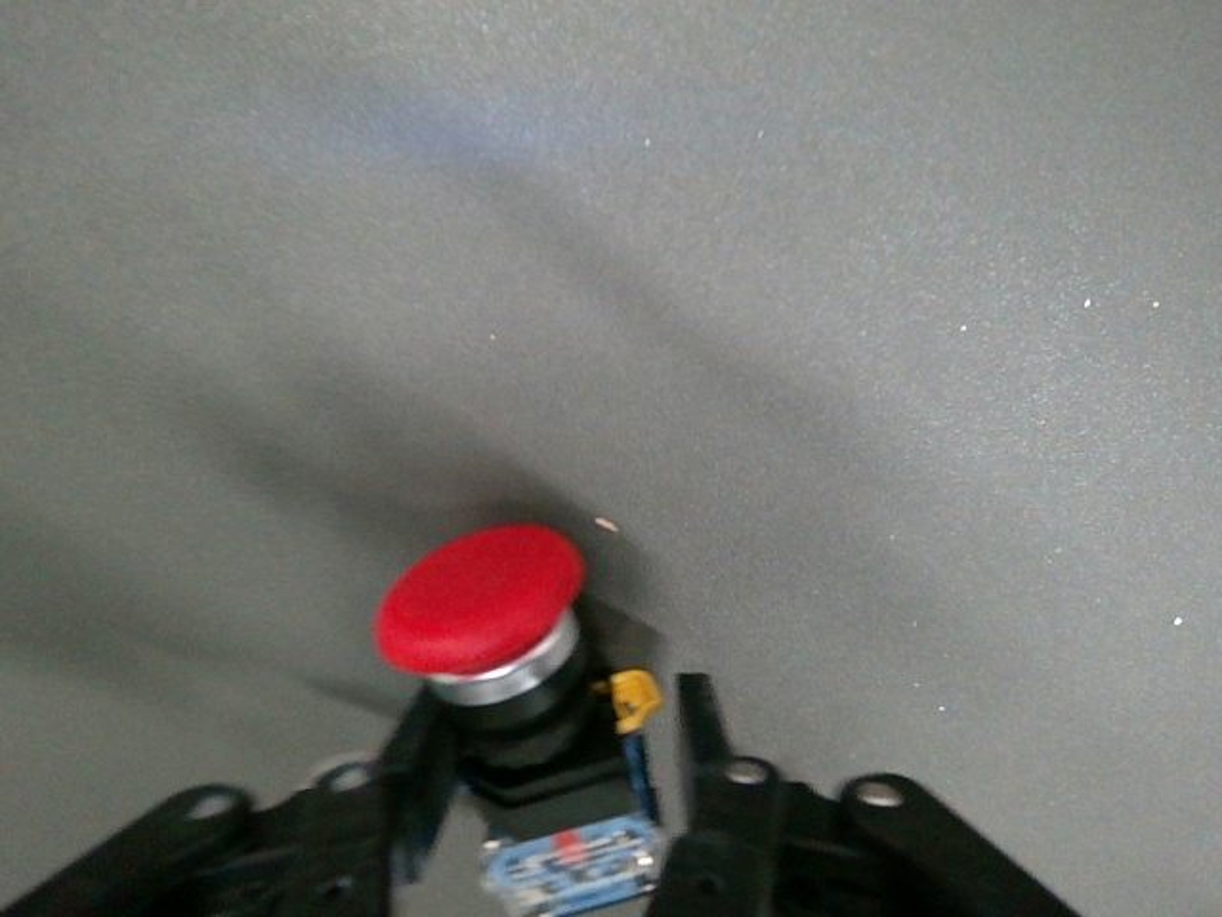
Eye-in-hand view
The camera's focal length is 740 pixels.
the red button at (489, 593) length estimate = 39 mm.
